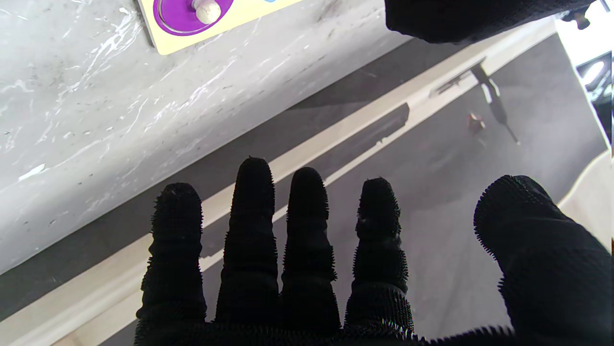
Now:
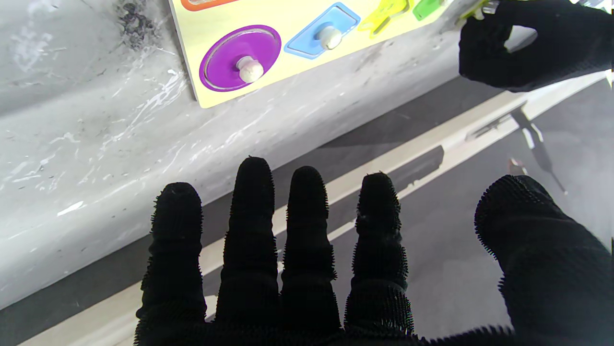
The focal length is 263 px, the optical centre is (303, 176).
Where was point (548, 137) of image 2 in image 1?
[504, 92]
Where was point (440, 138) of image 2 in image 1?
[406, 96]
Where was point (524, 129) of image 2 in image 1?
[482, 85]
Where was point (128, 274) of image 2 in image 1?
[103, 246]
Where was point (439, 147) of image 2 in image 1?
[405, 104]
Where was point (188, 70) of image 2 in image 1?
[141, 9]
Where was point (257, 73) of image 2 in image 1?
[215, 12]
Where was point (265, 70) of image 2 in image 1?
[222, 10]
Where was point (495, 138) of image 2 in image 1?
[456, 94]
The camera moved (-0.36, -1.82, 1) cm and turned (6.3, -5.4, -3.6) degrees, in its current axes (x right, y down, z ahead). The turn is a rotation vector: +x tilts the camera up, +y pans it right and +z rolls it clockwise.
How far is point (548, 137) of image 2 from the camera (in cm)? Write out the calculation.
Match in image 1: (504, 92)
Lens distortion: small
With the camera's turn undone = (504, 92) rotated by (-6.3, 5.4, 3.6) degrees = (544, 132)
Shift in y = 132 − 137 = -5 px, too small to triangulate
Depth ≈ 68.8 cm
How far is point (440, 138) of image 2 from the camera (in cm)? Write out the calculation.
Match in image 1: (406, 96)
Lens distortion: small
With the camera's turn undone = (406, 96) rotated by (-6.3, 5.4, 3.6) degrees = (437, 131)
Shift in y = 131 − 138 = -7 px, too small to triangulate
Depth ≈ 60.5 cm
